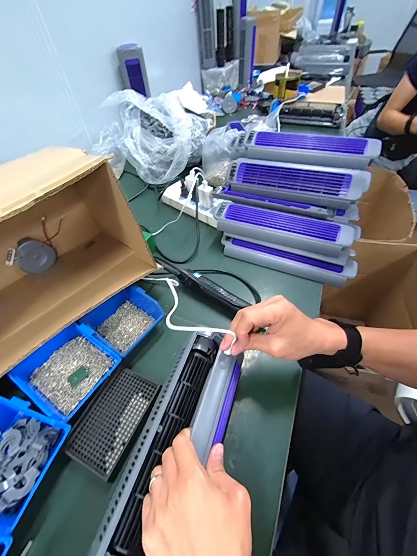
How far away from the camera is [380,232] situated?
1.757 meters

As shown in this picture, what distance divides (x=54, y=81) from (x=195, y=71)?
151.2cm

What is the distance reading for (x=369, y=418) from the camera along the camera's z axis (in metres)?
0.510

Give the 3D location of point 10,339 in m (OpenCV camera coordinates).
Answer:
(-0.389, 0.121, 0.491)

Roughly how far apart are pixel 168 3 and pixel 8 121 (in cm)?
153.8

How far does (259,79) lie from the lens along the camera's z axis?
59.87 inches

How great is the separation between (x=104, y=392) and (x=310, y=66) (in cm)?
223.9

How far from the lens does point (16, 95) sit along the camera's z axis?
67.9 cm

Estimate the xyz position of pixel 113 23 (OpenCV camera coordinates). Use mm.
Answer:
(-606, -1622, 1593)

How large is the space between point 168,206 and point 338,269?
511 millimetres

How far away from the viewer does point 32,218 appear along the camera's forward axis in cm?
57.0

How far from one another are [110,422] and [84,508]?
0.106m

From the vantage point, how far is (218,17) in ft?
4.118

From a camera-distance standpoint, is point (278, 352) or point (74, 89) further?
point (74, 89)

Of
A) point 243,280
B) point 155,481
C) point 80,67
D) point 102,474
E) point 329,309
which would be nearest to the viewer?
point 155,481

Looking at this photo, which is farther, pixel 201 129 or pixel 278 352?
pixel 201 129

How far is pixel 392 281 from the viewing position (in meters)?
0.998

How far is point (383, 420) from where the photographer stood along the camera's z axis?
0.509 metres

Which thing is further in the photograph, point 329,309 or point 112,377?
point 329,309

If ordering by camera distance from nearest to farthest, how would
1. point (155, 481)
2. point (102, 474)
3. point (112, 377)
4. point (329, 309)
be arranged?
1. point (155, 481)
2. point (102, 474)
3. point (112, 377)
4. point (329, 309)

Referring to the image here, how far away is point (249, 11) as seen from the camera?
179.9cm

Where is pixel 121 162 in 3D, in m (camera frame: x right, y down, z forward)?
(-0.328, -0.435, 0.943)

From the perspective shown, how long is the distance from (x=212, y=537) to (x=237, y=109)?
1528 millimetres
